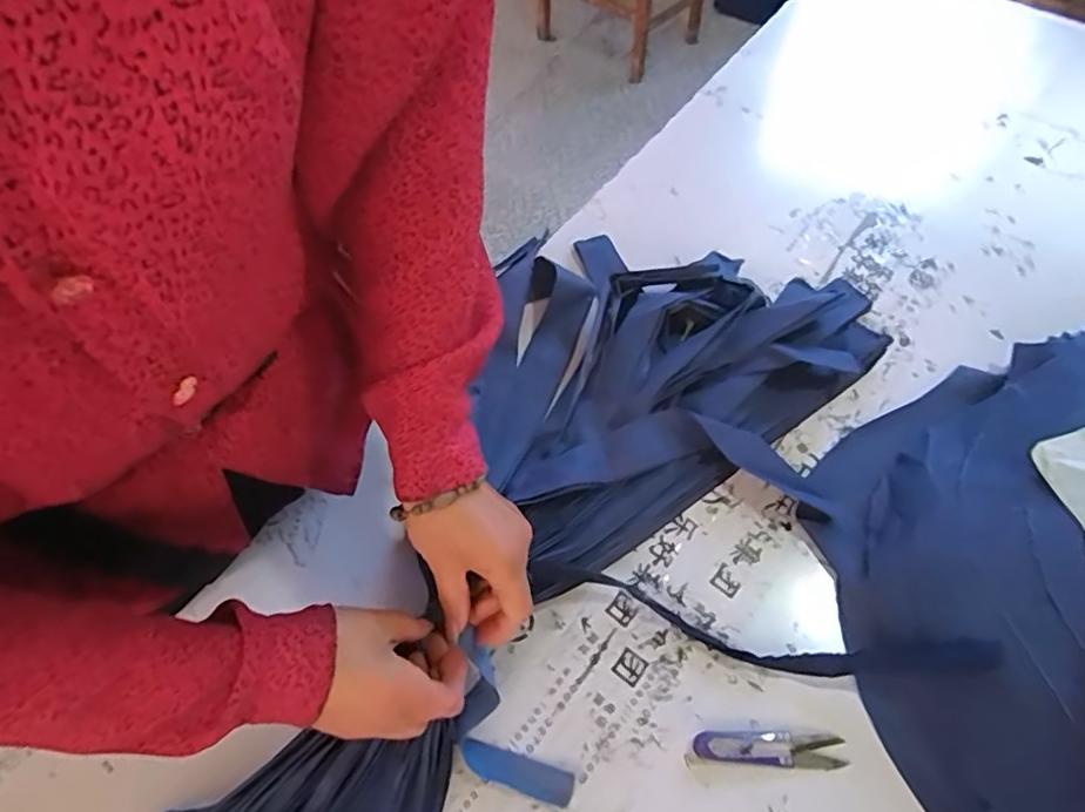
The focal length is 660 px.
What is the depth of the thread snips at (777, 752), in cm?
46.6
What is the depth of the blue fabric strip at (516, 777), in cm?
45.8
